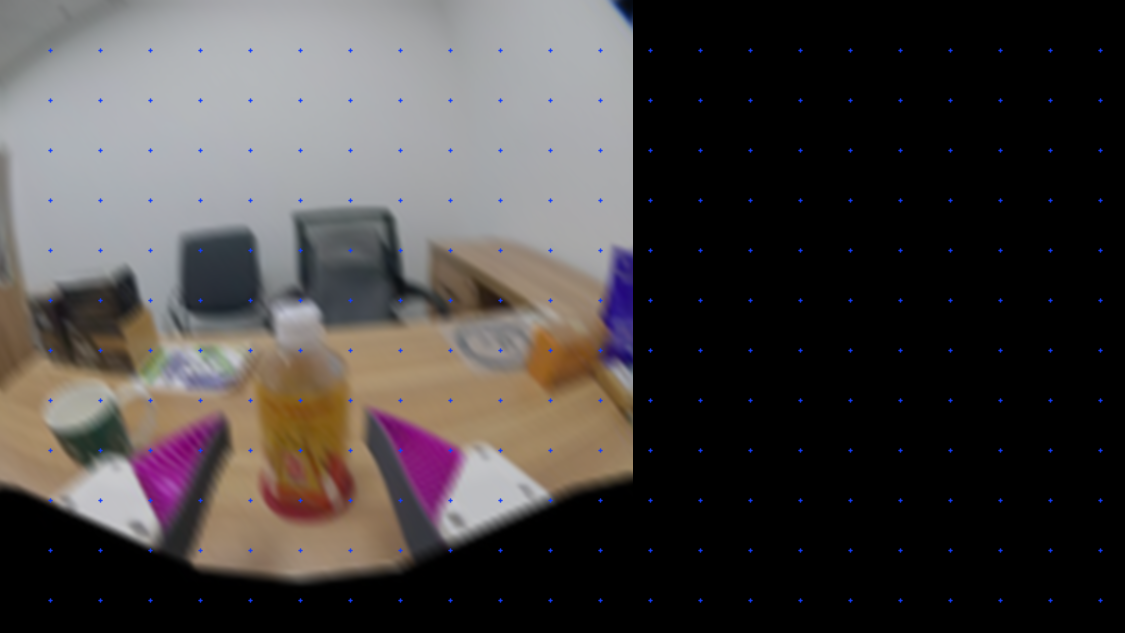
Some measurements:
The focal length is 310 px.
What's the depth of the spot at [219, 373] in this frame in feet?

1.5 feet

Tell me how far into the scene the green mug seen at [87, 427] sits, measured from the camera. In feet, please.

0.7 feet

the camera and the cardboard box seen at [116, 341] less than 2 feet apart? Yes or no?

yes

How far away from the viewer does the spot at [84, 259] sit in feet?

4.9 feet

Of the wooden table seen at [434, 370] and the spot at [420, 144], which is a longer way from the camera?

the spot at [420, 144]

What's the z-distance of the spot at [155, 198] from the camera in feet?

4.7 feet

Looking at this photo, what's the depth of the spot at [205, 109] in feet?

4.2 feet

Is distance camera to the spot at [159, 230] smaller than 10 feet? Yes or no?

yes

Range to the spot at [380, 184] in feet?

4.9 feet

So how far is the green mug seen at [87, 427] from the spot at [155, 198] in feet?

5.1 feet

